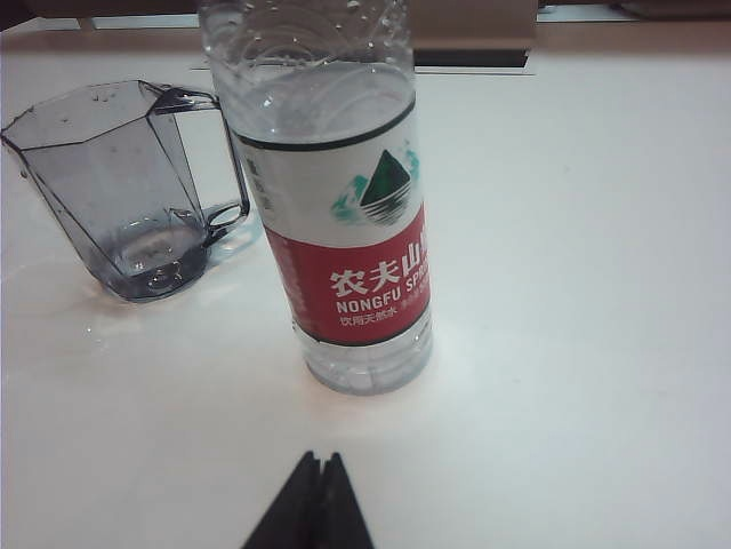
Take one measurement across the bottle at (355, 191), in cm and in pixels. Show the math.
Physical span: about 5.8 cm
Edges: (254, 199), (420, 187)
Apparent span = sqrt((420 - 254)^2 + (199 - 187)^2) = 166 px
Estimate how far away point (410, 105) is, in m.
0.165
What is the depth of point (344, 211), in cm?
16.9
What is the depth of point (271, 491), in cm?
20.8
